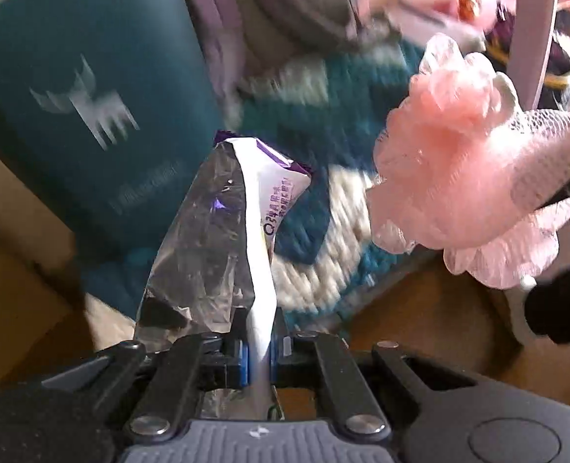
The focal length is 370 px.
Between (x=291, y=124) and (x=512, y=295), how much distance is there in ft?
1.614

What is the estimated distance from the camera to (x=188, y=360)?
8.2cm

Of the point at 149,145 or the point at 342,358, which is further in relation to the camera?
the point at 149,145

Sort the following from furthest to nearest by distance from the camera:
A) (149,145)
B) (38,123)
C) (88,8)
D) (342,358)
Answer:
(149,145)
(38,123)
(88,8)
(342,358)

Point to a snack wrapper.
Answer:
(211, 245)

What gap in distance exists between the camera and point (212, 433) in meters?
0.055

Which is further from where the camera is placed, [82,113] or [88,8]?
[82,113]

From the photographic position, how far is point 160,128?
11.10 inches

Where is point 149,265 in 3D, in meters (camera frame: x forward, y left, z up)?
(0.348, 0.135, -0.034)

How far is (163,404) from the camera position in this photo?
2.46 inches

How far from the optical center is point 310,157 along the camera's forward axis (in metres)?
0.396

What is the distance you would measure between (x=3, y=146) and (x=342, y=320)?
51.6 cm

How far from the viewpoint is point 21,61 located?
0.176 meters

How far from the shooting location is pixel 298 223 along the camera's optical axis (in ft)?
1.147

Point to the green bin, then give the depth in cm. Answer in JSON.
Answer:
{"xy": [89, 98], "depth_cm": 22.7}

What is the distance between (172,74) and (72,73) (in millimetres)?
80

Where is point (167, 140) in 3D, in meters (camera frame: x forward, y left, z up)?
(0.293, 0.099, 0.078)

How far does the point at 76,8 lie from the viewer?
176 millimetres

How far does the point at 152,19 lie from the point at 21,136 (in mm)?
130
